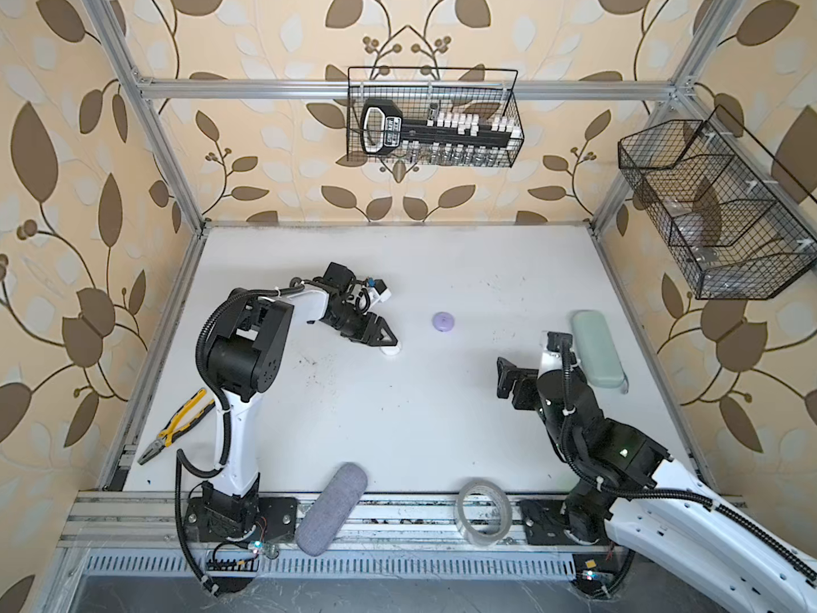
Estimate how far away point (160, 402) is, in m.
0.91
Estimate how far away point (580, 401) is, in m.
0.56
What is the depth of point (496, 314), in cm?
104.1
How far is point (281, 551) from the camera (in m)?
0.73
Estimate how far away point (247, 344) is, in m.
0.58
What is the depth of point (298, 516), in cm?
76.7
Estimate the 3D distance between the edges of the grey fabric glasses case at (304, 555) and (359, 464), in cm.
16.5
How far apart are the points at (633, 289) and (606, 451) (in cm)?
71.1
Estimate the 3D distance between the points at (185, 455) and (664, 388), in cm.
102.3
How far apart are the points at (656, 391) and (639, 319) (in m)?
0.23
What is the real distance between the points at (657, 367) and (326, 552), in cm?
83.9
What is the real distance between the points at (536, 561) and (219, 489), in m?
0.55
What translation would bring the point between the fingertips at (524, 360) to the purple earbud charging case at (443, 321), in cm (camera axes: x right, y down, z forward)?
-11.7, -4.6, 20.9
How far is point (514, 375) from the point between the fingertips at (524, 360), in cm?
9.7
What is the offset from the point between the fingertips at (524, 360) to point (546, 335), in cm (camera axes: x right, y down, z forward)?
0.1, -6.4, -9.9
